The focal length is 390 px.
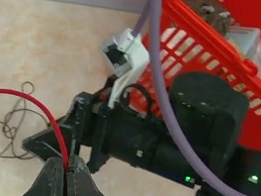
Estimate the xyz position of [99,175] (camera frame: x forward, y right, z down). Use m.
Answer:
(0.624, -0.051, 0.126)

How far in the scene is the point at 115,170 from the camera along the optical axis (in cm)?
64.4

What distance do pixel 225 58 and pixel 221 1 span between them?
0.318 m

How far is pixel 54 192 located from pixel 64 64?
0.602 m

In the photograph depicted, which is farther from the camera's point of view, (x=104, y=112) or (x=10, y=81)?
(x=10, y=81)

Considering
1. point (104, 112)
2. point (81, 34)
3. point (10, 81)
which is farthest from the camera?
point (81, 34)

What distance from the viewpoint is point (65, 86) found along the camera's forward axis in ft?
2.198

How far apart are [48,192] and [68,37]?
2.120 feet

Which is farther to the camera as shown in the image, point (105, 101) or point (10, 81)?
point (10, 81)

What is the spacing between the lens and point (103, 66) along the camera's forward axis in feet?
2.416

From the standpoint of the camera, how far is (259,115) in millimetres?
586

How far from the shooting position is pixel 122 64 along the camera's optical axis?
0.406 m

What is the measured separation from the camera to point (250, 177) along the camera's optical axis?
369mm

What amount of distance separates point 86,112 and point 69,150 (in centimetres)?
5.0

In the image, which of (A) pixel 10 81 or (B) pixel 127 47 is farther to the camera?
(A) pixel 10 81

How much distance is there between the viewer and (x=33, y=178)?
1.839 ft

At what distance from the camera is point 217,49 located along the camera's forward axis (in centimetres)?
53.1

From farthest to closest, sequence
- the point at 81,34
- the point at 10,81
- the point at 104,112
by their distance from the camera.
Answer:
1. the point at 81,34
2. the point at 10,81
3. the point at 104,112

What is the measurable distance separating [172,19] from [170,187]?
0.996ft

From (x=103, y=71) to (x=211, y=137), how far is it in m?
0.405

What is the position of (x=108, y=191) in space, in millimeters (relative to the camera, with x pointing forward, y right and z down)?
(619, -36, 150)

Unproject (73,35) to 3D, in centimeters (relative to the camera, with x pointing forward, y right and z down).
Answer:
(73.3, -10.9, -11.9)

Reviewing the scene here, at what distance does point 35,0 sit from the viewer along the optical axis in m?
0.723
